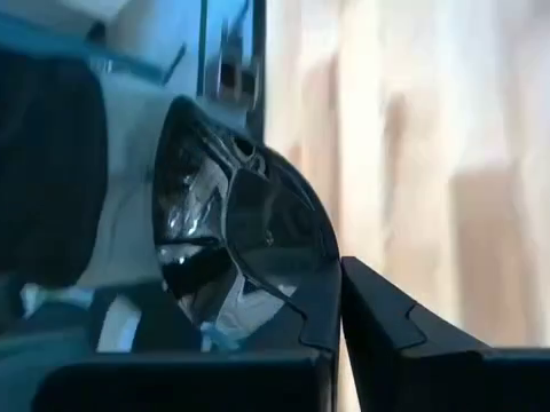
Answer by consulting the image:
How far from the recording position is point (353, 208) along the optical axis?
0.282 meters

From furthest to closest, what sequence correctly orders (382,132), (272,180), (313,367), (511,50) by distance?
(382,132)
(511,50)
(272,180)
(313,367)

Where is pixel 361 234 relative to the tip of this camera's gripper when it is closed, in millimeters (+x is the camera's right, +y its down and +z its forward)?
(45, 2, 167)

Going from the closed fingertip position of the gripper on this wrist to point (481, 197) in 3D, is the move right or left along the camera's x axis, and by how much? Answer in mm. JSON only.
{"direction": "right", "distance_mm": 104}

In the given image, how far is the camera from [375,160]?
10.71 inches

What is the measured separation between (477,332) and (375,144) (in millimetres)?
144

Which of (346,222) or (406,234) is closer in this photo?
(406,234)

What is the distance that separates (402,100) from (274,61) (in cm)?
16.2

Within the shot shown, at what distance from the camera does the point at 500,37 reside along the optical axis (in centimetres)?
21.5

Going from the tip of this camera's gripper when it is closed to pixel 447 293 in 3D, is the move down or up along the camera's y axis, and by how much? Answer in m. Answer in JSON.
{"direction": "down", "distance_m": 0.036}

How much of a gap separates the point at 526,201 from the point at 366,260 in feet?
0.368

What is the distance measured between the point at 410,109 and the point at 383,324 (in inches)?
8.83

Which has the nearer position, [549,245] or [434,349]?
[434,349]

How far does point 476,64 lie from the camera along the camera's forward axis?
224 millimetres

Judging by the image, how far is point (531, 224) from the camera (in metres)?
0.192

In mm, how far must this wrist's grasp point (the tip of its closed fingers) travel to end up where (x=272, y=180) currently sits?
44

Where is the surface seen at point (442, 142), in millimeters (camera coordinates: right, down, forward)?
(111, -42, 235)

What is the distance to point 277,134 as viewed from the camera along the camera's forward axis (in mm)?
356

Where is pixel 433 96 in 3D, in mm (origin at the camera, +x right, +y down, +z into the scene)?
(108, -74, 243)

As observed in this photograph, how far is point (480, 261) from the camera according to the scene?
21.0 cm

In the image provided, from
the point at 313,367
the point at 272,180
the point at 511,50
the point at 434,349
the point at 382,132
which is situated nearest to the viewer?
the point at 313,367

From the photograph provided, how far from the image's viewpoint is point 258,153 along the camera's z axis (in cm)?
13.8

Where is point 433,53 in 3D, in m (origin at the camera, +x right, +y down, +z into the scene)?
(0.110, -0.106, 0.247)

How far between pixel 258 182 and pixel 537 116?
170 mm

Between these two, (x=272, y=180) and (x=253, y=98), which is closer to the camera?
(x=272, y=180)

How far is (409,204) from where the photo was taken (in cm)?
24.8

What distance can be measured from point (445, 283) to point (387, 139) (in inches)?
4.30
